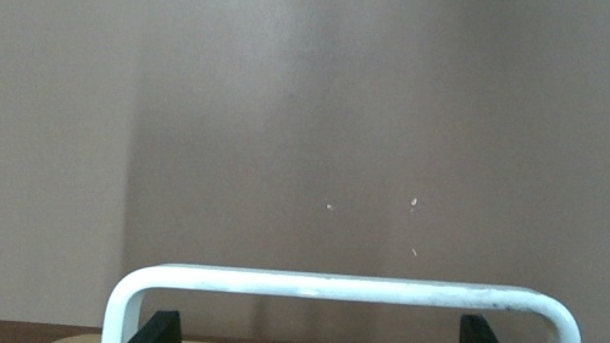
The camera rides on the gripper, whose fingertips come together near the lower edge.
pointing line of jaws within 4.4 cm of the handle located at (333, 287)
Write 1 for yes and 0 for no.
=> 1
